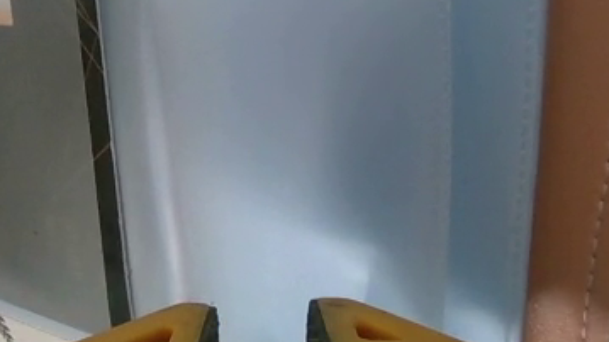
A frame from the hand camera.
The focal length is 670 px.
Question: To avoid the dark grey VIP card @ (12, 127), does the gripper go right or left?
Answer: Right.

Question: Toward which side of the frame must the dark grey VIP card @ (12, 127) be moved to get to the card holder @ (589, 110)? Say left or right.
Answer: Right.

Question: To end up at the dark grey VIP card @ (12, 127), does the card holder @ (589, 110) have to move farther from the camera or closer to it?
Answer: Farther.

